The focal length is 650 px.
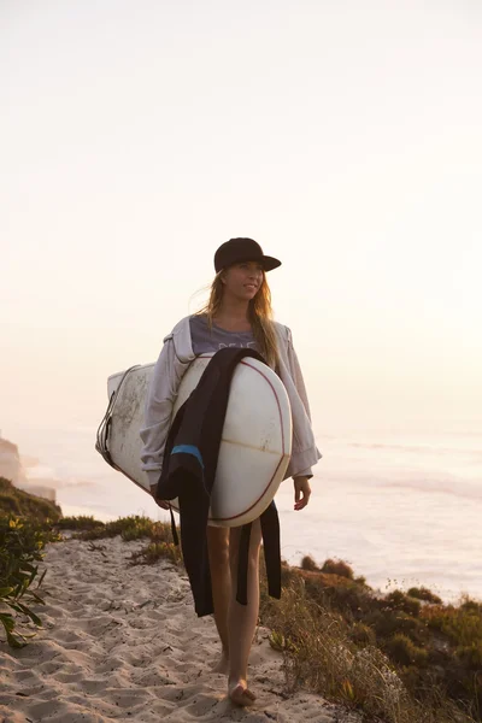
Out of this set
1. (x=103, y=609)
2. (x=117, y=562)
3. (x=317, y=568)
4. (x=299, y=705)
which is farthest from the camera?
(x=317, y=568)

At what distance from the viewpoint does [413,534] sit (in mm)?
38188

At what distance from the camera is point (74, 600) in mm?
6227

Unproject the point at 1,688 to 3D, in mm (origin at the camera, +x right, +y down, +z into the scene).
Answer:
(-1382, 1891, 3746)

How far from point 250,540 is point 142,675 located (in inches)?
62.8

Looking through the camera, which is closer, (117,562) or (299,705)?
(299,705)

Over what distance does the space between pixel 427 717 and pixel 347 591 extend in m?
8.46

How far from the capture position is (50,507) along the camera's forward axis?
13.9 metres

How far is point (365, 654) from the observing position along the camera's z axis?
4.34 meters

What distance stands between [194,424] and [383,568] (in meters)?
18.0

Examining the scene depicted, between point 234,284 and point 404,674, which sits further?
point 404,674

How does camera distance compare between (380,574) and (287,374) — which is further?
(380,574)

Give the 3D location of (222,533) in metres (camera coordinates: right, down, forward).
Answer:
(-0.10, 0.93, 3.51)

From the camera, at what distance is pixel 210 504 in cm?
320

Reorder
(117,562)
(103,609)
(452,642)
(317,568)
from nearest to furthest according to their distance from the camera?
(103,609), (117,562), (452,642), (317,568)

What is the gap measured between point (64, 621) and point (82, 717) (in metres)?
2.22

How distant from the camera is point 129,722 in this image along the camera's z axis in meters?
3.41

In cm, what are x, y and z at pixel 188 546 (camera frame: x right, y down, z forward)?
(-26, 93, 325)

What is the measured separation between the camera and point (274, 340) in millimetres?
3498

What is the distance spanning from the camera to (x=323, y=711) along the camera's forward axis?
139 inches

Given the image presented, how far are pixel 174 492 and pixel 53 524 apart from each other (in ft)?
28.8

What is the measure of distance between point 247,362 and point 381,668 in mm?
2514

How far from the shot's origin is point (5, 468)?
59594mm
